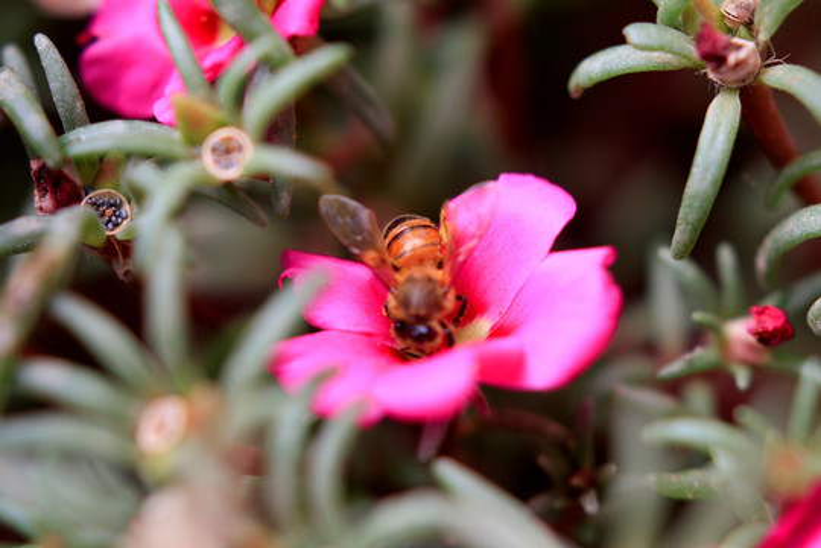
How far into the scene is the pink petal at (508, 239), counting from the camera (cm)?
12.3 centimeters
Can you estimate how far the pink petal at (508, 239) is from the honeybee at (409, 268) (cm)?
0.9 centimeters
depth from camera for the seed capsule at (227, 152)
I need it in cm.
11.3 centimeters
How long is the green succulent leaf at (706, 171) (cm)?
1.5 centimeters
